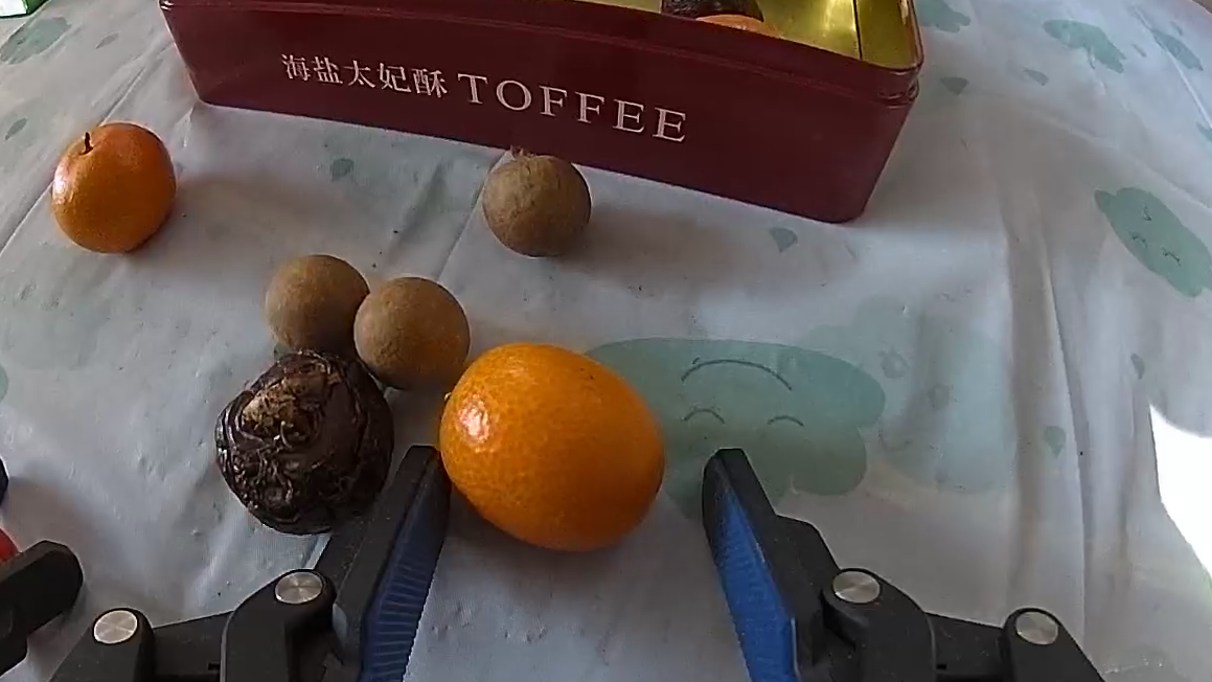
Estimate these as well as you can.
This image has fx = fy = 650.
<question>After turning the image a quarter turn counterclockwise, would the orange @ 552,446 sit above or below the dark wrinkled fruit @ 307,436?</question>
<answer>above</answer>
<question>On the horizontal interval spanning the centers of the dark wrinkled fruit @ 307,436 and the orange @ 552,446, which end, left or right, is the orange @ 552,446 at?</question>
<answer>right</answer>
